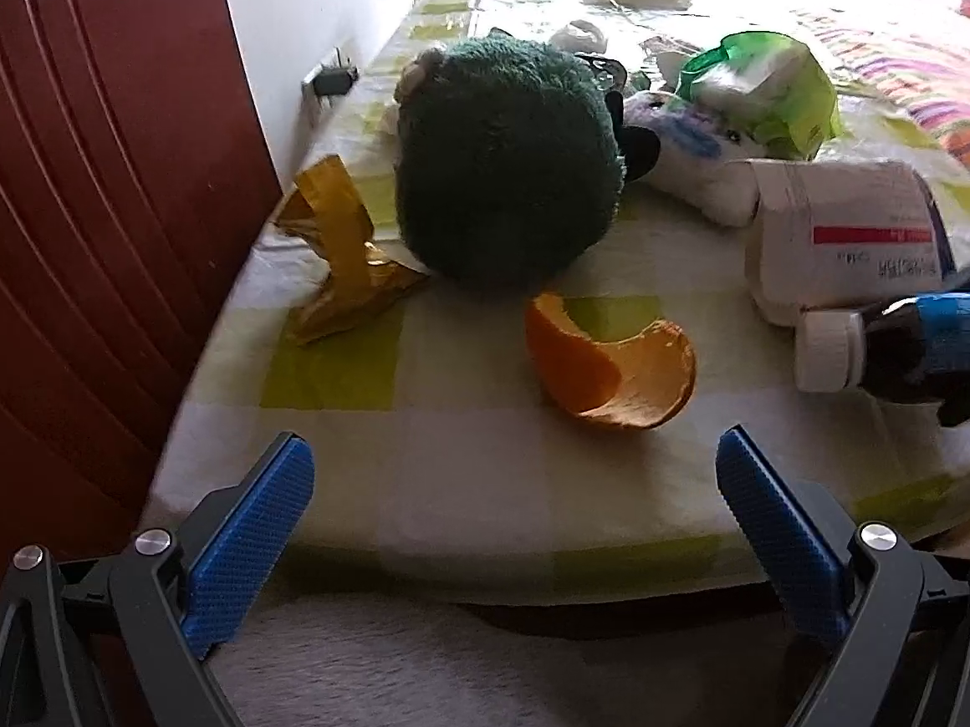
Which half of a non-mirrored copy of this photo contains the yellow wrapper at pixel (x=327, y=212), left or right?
left
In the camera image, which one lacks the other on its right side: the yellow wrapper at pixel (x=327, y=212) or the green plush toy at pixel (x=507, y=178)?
the green plush toy
